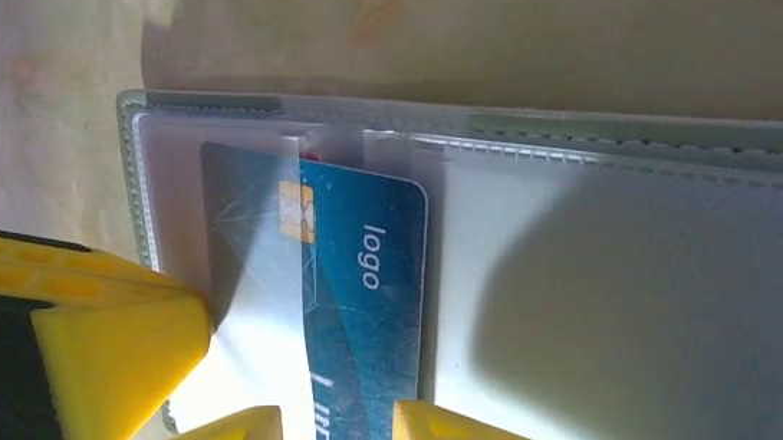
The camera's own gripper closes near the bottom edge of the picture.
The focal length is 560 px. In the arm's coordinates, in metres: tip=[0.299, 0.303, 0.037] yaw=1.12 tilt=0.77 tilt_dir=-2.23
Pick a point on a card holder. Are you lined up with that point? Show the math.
Card holder: at (605, 260)
Spot straight below the gripper: (385, 395)
Gap right in the image ≈ 0.032 m
Gap up in the image ≈ 0.032 m
Image right, in the arm's axes = (cos(yaw), sin(yaw)) = (cos(1.12), sin(1.12)) = (0.436, 0.900)
Image up, in the arm's axes = (-sin(yaw), cos(yaw)) = (-0.900, 0.436)
Move = gap right · image right + gap up · image up = 0.032 · (0.436, 0.900) + 0.032 · (-0.900, 0.436) = (-0.015, 0.043) m
Goal = tip + move = (0.299, 0.303) + (-0.015, 0.043) = (0.284, 0.346) m
Length of the move = √((-0.015)² + 0.043²) = 0.046 m
Lined up (within 0.02 m)? 0.046 ≥ 0.02, so no
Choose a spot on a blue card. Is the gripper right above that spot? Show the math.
Blue card: at (354, 223)
Spot straight below the gripper: (385, 395)
Gap right in the image ≈ -0.005 m
Gap up in the image ≈ 0.032 m
Image right, in the arm's axes = (cos(yaw), sin(yaw)) = (cos(1.12), sin(1.12)) = (0.436, 0.900)
Image up, in the arm's axes = (-sin(yaw), cos(yaw)) = (-0.900, 0.436)
Move = gap right · image right + gap up · image up = -0.005 · (0.436, 0.900) + 0.032 · (-0.900, 0.436) = (-0.031, 0.009) m
Goal = tip + move = (0.299, 0.303) + (-0.031, 0.009) = (0.268, 0.312) m
Length of the move = √((-0.031)² + 0.009²) = 0.032 m
Lined up (within 0.02 m)? 0.032 ≥ 0.02, so no
